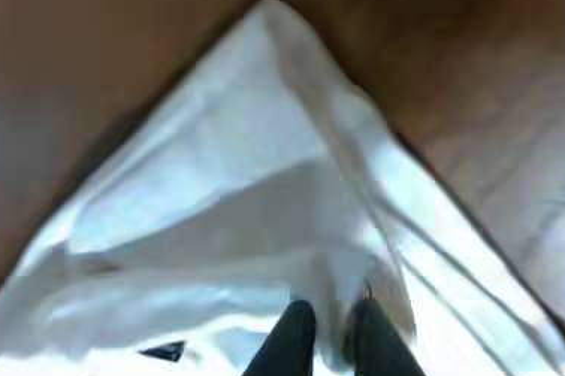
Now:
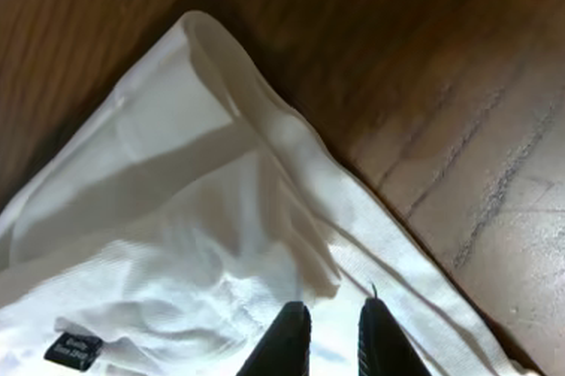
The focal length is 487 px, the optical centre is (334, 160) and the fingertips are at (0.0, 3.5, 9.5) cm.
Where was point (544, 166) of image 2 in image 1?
out of view
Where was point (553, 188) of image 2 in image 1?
out of view
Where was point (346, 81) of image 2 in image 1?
[414, 65]
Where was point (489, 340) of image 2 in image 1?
[553, 337]
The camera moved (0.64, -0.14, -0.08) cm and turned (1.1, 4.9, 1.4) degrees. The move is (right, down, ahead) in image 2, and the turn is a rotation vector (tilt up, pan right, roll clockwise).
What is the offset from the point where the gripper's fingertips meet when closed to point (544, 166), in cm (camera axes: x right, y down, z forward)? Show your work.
Same point in image 1: out of view, so can't triangulate
Depth by eye ≈ 11.3 cm
Right of the camera = (x − centre x) × depth / focal length = (544 − 334) × 11.3 / 487 = 4.9 cm
Down from the camera = (y − centre y) × depth / focal length = (166 − 160) × 11.3 / 487 = 0.1 cm
From the fingertips = (right, down, depth) − fingertips = (4.9, 0.1, 11.3) − (0.0, 3.5, 9.5) = (4.9, -3.4, 1.8) cm
Between the fingers? no
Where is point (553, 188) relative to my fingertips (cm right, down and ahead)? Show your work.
Same point in image 1: out of view, so can't triangulate
Depth by eye ≈ 11.4 cm
Right of the camera = (x − centre x) × depth / focal length = (553 − 334) × 11.4 / 487 = 5.1 cm
Down from the camera = (y − centre y) × depth / focal length = (188 − 160) × 11.4 / 487 = 0.7 cm
From the fingertips = (right, down, depth) − fingertips = (5.1, 0.7, 11.4) − (0.0, 3.5, 9.5) = (5.1, -2.8, 1.9) cm
Between the fingers? no
